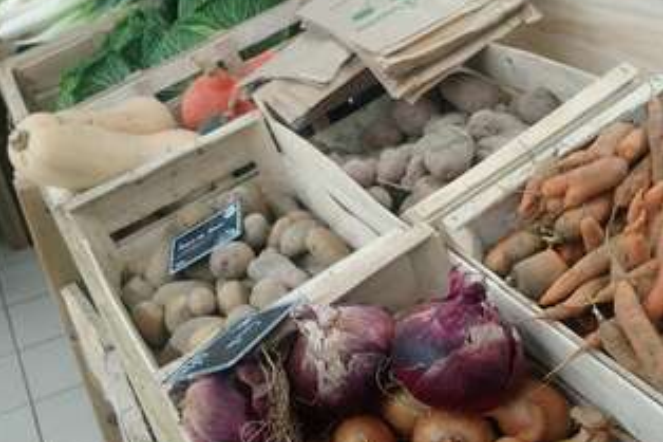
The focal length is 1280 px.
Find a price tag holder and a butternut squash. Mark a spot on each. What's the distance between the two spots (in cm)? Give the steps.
Price tag holder: pixel (231, 345), depth ≈ 103.5 cm
Butternut squash: pixel (83, 151), depth ≈ 144.6 cm
Gap in the image plane ≈ 28.8 cm
Depth gap = 144.6 - 103.5 = 41.1 cm
Straight-line distance = √(gap in the image plane² + depth gap²) = √(28.8² + 41.1²) = 50.2 cm
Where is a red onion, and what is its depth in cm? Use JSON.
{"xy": [457, 350], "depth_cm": 99.0}
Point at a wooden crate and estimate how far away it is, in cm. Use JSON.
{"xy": [64, 53], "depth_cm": 208.9}
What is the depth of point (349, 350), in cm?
102.6
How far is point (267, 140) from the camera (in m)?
1.485
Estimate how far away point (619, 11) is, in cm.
133.4
